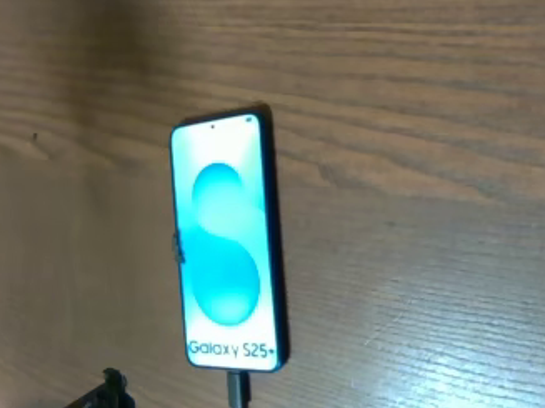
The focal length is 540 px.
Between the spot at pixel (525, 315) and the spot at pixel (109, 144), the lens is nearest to the spot at pixel (525, 315).
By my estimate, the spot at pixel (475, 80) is 264 millimetres from the camera.
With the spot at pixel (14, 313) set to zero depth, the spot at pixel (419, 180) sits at -198 millimetres.
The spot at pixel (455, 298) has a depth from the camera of 271 millimetres.
